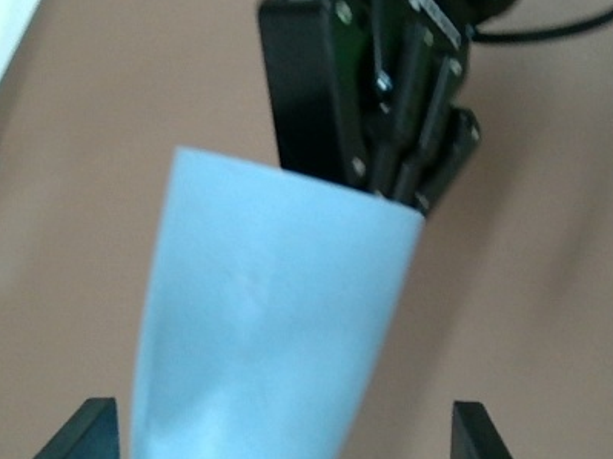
Along the camera's viewing axis, the cup seen at 263,361 is 17.0 cm out.
Looking through the camera, the spot at pixel 169,14 is about 55.4 cm away.
Seen from the camera, the spot at pixel 446,74 lies at a depth of 21.9 cm.
